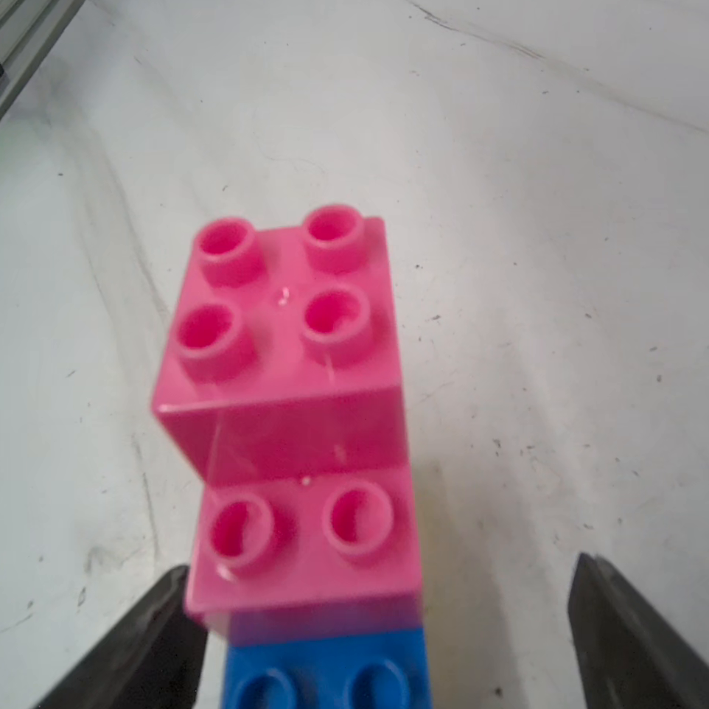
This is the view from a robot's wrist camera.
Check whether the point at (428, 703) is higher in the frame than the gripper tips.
no
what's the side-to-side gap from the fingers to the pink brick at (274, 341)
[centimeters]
left by 1.6 cm
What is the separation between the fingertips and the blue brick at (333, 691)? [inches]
1.0 in
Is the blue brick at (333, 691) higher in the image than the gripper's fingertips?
no
